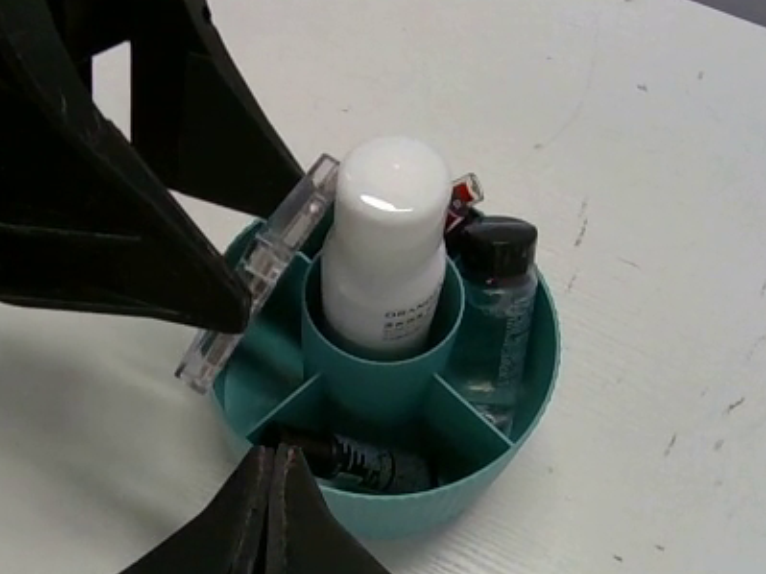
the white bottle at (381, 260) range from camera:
9.5 in
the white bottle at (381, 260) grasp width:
1.6 in
